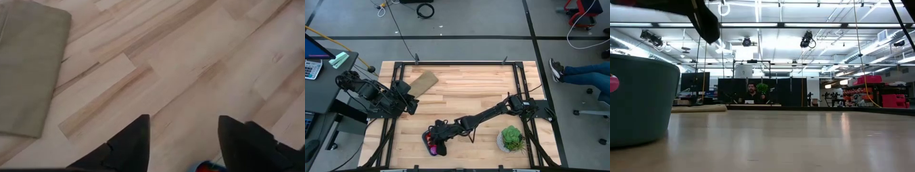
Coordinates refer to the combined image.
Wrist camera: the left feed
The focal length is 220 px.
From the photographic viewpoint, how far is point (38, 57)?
397 mm

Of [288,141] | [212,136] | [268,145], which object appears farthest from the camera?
[288,141]

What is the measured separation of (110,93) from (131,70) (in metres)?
0.062

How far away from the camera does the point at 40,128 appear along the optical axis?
0.372 metres

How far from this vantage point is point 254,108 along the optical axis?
464mm

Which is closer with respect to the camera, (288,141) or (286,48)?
(288,141)

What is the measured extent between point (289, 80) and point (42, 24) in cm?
54.6

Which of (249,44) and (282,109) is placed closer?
(282,109)

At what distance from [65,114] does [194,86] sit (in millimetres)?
252

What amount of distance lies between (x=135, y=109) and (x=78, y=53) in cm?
15.2

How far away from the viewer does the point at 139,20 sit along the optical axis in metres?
0.470

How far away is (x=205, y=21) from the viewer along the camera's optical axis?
0.502 meters

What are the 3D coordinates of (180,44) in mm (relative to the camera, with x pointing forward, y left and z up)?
(473, -61, 90)

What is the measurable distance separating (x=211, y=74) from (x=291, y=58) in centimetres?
23.1

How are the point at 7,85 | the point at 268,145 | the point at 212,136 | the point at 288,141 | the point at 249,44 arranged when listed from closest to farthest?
the point at 268,145 < the point at 7,85 < the point at 212,136 < the point at 288,141 < the point at 249,44

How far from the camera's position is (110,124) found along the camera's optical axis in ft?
1.309

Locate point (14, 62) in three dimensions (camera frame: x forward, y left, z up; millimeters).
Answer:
(385, 236, 41)

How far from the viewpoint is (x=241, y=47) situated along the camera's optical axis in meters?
0.502

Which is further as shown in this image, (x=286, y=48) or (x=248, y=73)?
(x=286, y=48)

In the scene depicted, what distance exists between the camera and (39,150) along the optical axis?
1.203ft

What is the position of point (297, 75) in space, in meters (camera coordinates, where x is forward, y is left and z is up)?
(0.512, -0.353, 0.026)

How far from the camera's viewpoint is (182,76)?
452 millimetres

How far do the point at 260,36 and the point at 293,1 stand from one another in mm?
175
